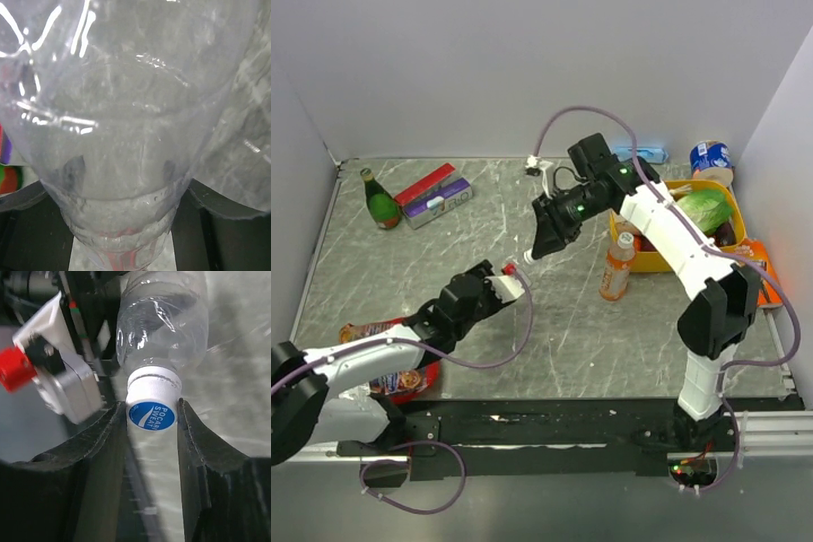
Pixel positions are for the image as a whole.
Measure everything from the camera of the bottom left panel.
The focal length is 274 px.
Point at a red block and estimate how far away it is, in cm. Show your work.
Location: (11, 367)
Endpoints: (0, 351), (23, 384)
Span in the image = √((23 - 0)² + (384 - 351)²) = 40 px
Physical span ≈ 2.3 cm
Depth = focal length · physical span / span in the image = 274 · 2.3 / 40 = 15.8 cm
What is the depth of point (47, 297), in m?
0.213
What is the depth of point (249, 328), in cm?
34.3
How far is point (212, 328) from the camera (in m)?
0.368
